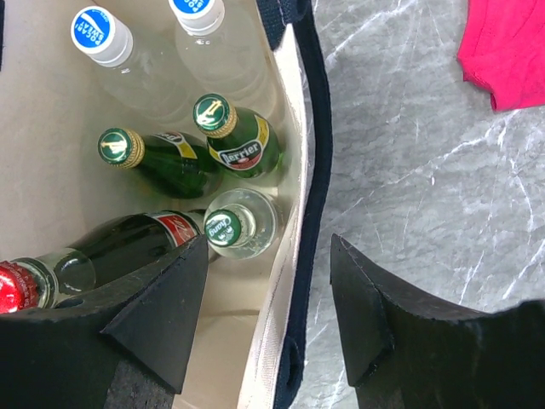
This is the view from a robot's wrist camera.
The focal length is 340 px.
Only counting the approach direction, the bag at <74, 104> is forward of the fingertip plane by 12.3 cm.
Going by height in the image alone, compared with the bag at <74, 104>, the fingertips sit lower.
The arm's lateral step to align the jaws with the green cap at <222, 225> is 3.5 cm to the left.
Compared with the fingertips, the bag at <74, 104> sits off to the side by 14.2 cm to the left.
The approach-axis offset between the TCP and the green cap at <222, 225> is 5.9 cm.
